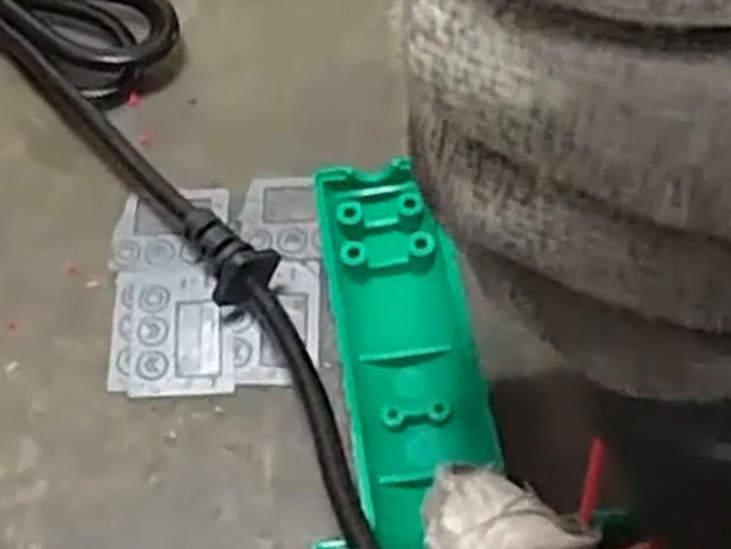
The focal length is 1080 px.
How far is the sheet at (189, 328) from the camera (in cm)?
31.1
